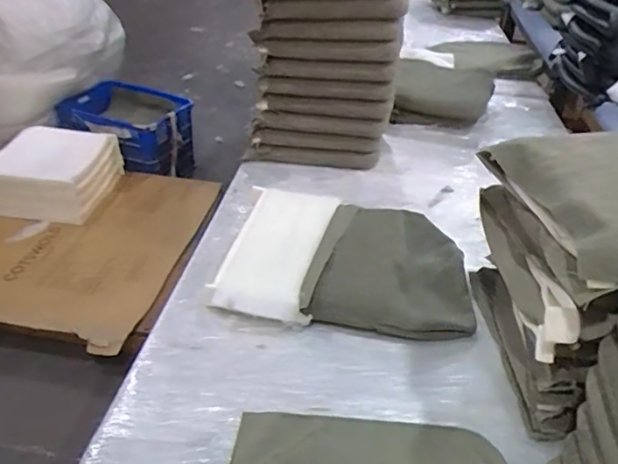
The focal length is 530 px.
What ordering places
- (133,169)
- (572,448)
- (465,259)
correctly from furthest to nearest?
(133,169)
(465,259)
(572,448)

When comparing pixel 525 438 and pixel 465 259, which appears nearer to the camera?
pixel 525 438

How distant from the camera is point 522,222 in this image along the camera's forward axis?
3.287ft

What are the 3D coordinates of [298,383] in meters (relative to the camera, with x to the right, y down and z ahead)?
(-0.021, 0.295, 1.038)

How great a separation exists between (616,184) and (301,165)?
105.8 cm

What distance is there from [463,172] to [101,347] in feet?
4.422

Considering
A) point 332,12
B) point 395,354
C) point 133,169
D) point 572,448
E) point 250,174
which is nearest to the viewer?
point 572,448

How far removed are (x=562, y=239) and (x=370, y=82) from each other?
966mm

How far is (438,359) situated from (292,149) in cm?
92.6

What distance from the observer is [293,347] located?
111.8 cm

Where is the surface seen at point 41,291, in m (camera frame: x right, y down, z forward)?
(-0.971, 0.218, 1.931)

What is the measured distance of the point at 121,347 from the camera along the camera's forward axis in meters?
1.801

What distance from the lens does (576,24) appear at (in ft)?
6.776

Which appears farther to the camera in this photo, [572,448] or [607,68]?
[607,68]

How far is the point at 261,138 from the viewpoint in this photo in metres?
1.786

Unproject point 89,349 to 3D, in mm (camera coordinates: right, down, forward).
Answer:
(-730, 392, 1771)

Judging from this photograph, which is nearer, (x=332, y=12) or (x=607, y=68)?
(x=332, y=12)

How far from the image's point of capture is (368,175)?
172.9 cm

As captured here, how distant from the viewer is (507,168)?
1.021m

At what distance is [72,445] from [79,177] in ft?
3.659

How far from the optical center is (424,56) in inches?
98.08

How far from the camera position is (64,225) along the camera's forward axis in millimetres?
2351

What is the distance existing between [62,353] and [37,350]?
0.285 ft
